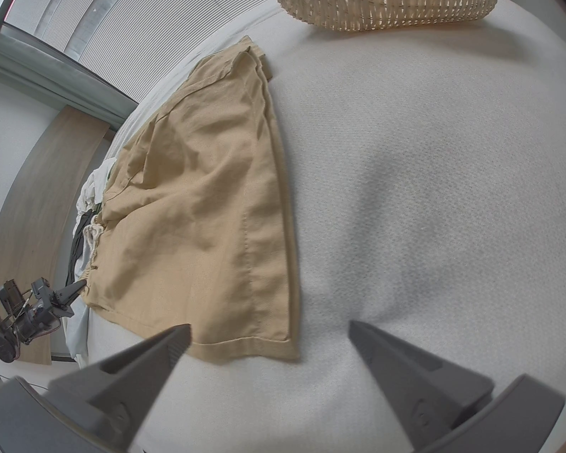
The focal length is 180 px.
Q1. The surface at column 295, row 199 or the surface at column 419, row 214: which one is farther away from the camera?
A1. The surface at column 295, row 199

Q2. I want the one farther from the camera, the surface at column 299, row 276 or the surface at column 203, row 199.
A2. The surface at column 203, row 199

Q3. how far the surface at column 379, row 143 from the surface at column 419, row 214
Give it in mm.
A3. ~40 mm

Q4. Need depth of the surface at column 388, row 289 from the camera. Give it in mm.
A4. ~65 mm

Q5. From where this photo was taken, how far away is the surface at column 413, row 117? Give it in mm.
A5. ~76 mm

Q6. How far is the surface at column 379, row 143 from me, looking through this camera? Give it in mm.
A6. ~82 mm

